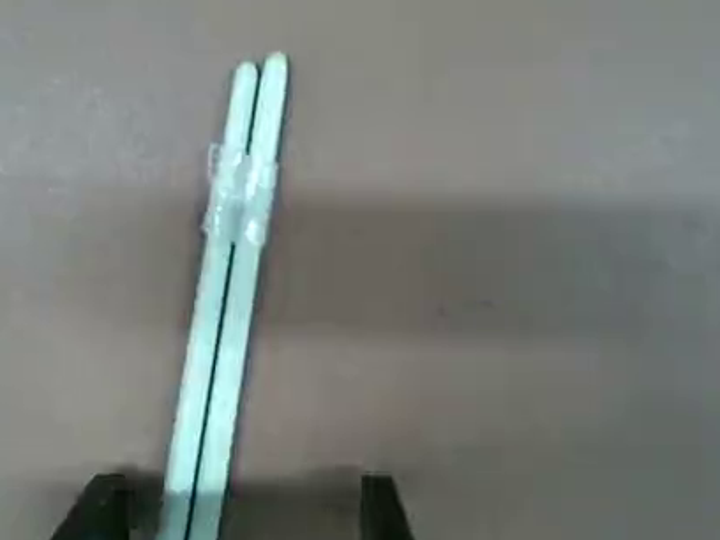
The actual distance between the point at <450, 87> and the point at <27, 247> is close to 3.9 inches.
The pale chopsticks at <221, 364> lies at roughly 5.8 inches from the camera.
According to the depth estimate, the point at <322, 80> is 5.8 inches from the camera.
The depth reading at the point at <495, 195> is 6.1 inches.
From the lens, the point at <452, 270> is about 6.1 inches away.
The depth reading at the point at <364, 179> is 5.9 inches.
